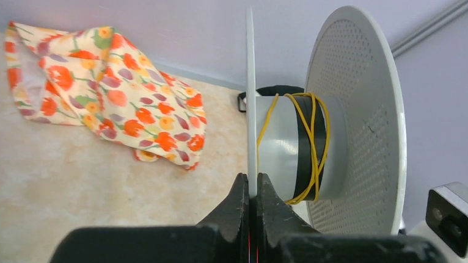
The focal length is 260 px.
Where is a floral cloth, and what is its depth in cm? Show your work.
Pixel: (91, 83)
Endpoints: (90, 129), (123, 37)
Size in pixels = √((123 − 90)² + (129 − 37)²) = 98 px
Actual size ≈ 17.8 cm
Depth = focal length × actual size / size in pixels = 260 × 17.8 / 98 = 47.2 cm
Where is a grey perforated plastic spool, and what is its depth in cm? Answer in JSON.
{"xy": [352, 77], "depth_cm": 16.7}
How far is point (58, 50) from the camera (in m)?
0.46
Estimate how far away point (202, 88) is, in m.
0.69
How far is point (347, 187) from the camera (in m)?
0.17
